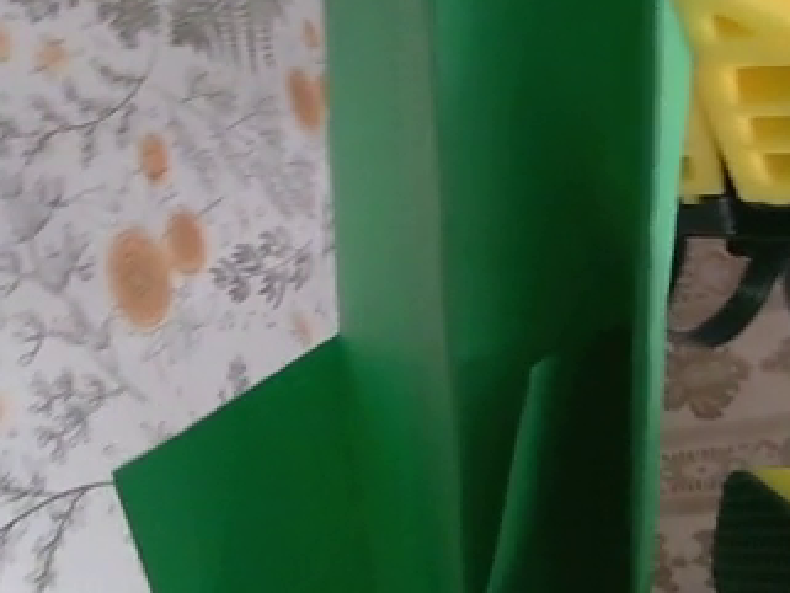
### left or right of the gripper, the orange bloom at x=139, y=262? Reply in plain English.
That's left.

### Quick check: fingertips to the orange bloom at x=139, y=262, along the approach axis, how far, in cm? Reply in plain English.
The orange bloom at x=139, y=262 is 25.4 cm ahead.

### Relative to the gripper's current aim, how far over and up or down is the green sheet at x=527, y=84, in cm? Reply in plain English.
Roughly 1.9 cm to the right and 3.8 cm up.

### Along the line the hand is pointing, how far ahead of the fingertips does the green sheet at x=527, y=84 lie, in cm? Reply in plain English.
The green sheet at x=527, y=84 is 1.9 cm ahead.

